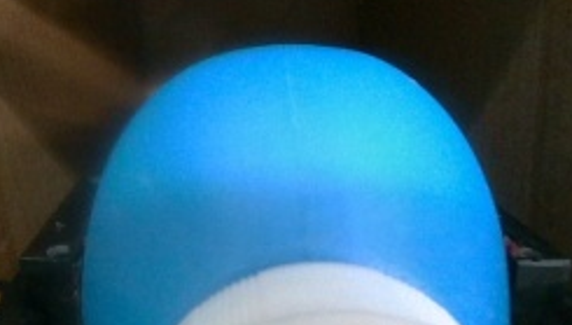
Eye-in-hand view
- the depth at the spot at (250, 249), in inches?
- 2.5 in.
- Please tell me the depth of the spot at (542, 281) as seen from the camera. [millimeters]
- Looks like 81 mm.
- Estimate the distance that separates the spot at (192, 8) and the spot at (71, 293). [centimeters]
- I get 18.8 cm.
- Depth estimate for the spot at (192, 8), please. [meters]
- I'd estimate 0.235 m.
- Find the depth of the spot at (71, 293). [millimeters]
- Approximately 71 mm.
